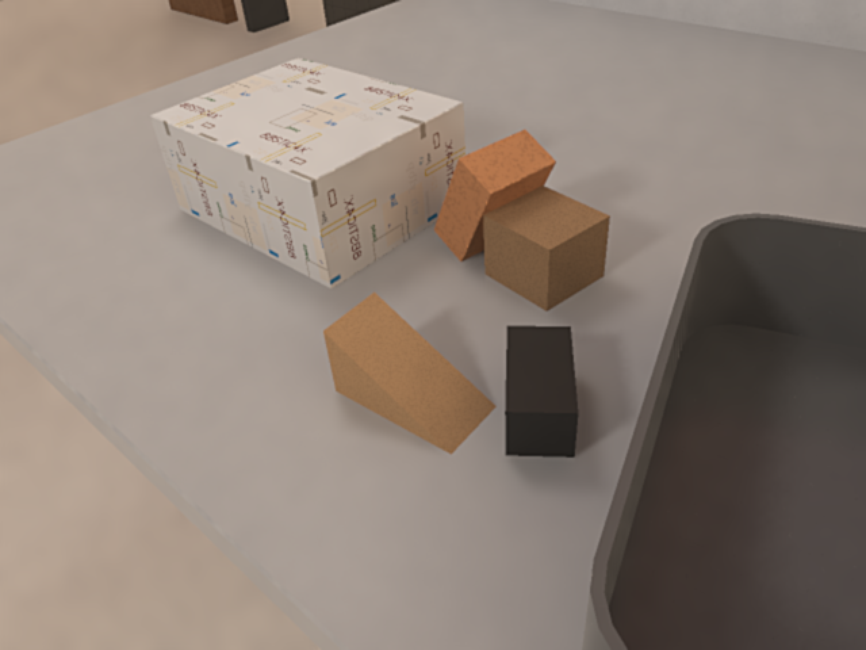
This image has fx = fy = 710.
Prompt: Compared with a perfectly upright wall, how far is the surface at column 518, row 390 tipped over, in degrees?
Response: Around 90°

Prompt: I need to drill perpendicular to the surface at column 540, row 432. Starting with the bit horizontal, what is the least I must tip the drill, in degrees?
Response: Around 0°

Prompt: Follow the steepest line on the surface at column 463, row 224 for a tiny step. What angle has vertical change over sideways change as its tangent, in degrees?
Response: Around 90°

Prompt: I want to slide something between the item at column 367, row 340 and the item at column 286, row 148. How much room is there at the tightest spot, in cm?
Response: Around 8.1 centimeters

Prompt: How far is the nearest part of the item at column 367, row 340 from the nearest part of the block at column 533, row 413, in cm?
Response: Around 0.5 centimeters

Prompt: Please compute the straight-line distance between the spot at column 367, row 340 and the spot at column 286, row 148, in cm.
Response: Around 17.4 centimeters

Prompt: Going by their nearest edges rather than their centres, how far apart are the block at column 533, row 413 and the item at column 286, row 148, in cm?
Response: Around 14.9 centimeters

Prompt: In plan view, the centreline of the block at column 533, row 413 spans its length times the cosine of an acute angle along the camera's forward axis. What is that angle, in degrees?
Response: Around 8°

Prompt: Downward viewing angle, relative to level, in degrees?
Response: Around 39°

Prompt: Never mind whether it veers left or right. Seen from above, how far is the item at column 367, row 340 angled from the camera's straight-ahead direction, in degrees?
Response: Around 49°

